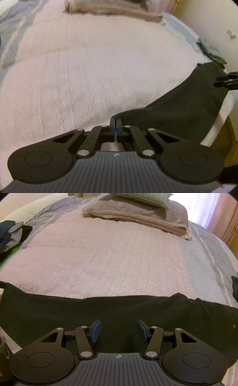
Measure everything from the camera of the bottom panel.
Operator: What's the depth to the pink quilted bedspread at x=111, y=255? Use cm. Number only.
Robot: 36.2
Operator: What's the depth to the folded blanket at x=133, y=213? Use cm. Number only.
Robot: 54.5
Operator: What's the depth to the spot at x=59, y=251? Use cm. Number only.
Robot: 37.5
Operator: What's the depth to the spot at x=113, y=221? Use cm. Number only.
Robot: 54.2
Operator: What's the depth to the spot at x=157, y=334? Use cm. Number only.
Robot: 8.4
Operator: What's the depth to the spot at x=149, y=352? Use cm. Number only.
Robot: 6.1
